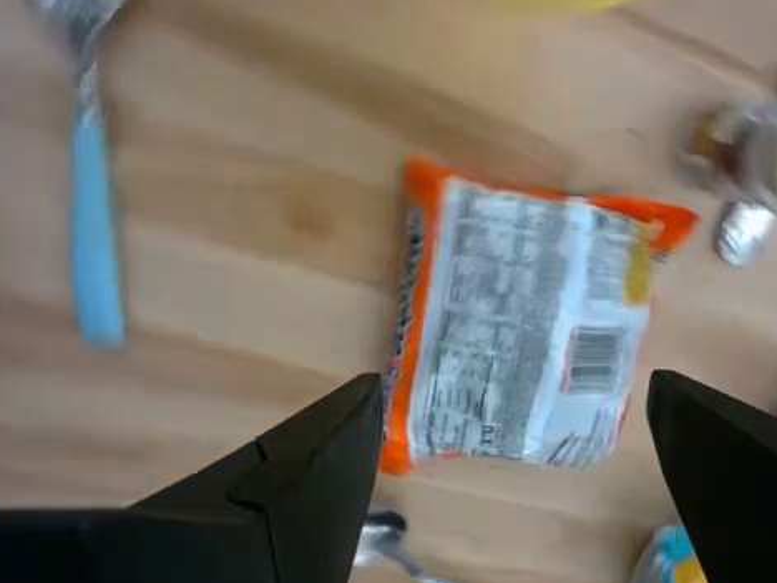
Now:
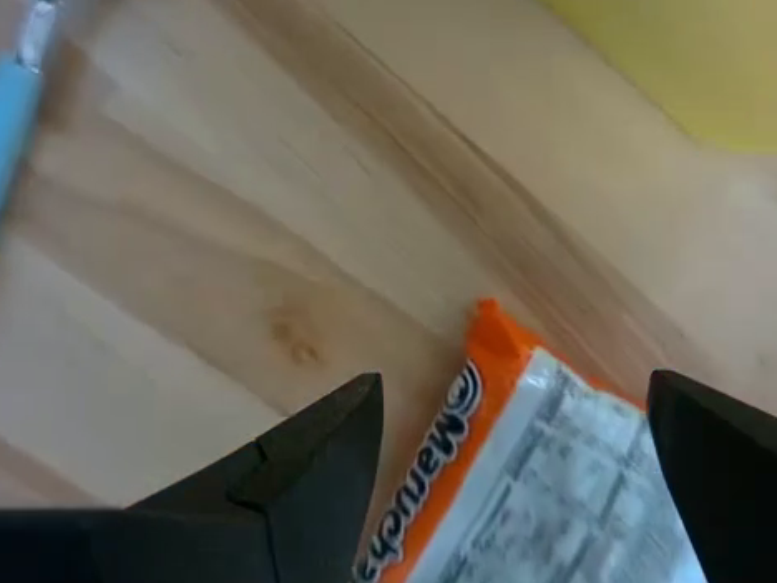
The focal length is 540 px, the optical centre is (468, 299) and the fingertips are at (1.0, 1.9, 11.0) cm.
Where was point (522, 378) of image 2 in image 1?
[445, 197]
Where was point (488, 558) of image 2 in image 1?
[461, 305]
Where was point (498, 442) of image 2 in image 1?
[443, 239]
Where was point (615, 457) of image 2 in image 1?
[513, 225]
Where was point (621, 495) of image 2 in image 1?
[526, 244]
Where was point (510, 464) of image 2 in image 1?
[453, 249]
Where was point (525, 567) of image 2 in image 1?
[481, 302]
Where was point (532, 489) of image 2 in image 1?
[470, 258]
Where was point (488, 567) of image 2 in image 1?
[462, 310]
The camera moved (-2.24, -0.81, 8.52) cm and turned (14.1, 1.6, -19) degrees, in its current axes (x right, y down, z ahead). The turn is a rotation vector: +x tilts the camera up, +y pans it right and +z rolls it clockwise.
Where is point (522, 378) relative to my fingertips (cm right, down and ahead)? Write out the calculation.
In image 1: (445, 197)
Lens distortion: small
Without the rotation = (445, 197) rotated by (-14.1, -1.6, 19) degrees = (443, 324)
Shift in x = 443 - 522 = -79 px
Pixels from centre = 443 - 468 = -25 px
Depth = (focal length * move right - pixels from centre * move ahead) / shift = (540 * (-2.24) - (-25) * 8.52) / (-79) = (-1209.6 - (-213)) / (-79) = -996.6 / (-79) = 12.6 cm
Right of the camera = (x - centre x) * depth / focal length = (522 - 468) * 12.6 / 540 = 1.3 cm
Down from the camera = (y - centre y) * depth / focal length = (378 - 299) * 12.6 / 540 = 1.8 cm
From the fingertips = (right, down, depth) - fingertips = (1.3, 1.8, 12.6) - (1.0, 1.9, 11.0) = (0.3, -0.1, 1.6) cm
Between the fingers? no
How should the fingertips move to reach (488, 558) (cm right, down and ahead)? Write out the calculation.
In image 1: (461, 305)
Lens distortion: small
Without the rotation = (461, 305) rotated by (-14.1, -1.6, 19) degrees = (422, 433)
Shift in y = 433 - 558 = -125 px
Pixels from centre = 433 - 299 = 134 px
Depth = (focal length * move down - pixels from centre * move ahead) / shift = (540 * (-0.81) - 134 * 8.52) / (-125) = (-437.4 - 1141.68) / (-125) = -1579.08 / (-125) = 12.6 cm
Right of the camera = (x - centre x) * depth / focal length = (488 - 468) * 12.6 / 540 = 0.5 cm
Down from the camera = (y - centre y) * depth / focal length = (558 - 299) * 12.6 / 540 = 6.0 cm
From the fingertips = (right, down, depth) - fingertips = (0.5, 6.0, 12.6) - (1.0, 1.9, 11.0) = (-0.5, 4.1, 1.6) cm
Between the fingers? no
